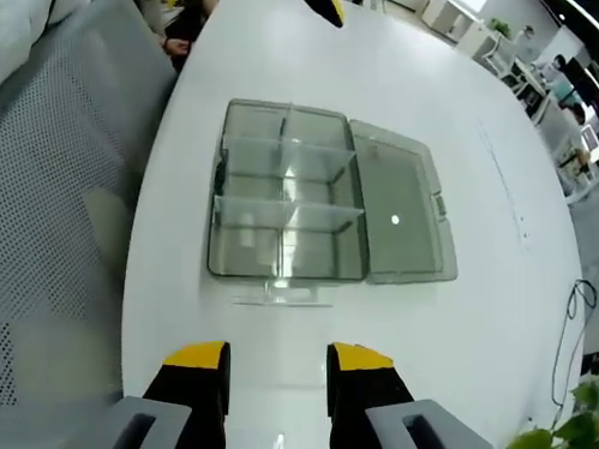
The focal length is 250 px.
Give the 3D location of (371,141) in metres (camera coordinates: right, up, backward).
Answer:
(0.079, 0.090, -0.257)

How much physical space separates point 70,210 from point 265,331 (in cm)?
19.6

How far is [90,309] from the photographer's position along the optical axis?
0.146 meters

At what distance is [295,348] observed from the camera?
192mm

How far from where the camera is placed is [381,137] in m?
0.259

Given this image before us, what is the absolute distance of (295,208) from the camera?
0.614 feet

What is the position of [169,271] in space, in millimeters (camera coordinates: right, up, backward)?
(-107, -39, -189)

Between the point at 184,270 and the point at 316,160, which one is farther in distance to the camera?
the point at 316,160

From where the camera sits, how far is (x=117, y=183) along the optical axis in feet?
0.667

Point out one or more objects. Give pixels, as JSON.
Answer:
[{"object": "mesh chair", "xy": [27, 238]}]

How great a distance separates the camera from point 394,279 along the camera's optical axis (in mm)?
197

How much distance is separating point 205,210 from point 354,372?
185 millimetres

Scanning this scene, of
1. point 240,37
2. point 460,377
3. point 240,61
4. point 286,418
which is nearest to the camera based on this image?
point 286,418

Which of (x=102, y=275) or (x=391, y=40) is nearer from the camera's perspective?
(x=102, y=275)

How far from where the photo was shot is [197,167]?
0.749 feet

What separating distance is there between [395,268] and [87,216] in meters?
0.277

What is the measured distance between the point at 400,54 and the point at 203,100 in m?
0.444

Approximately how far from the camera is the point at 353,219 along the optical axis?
20.5cm
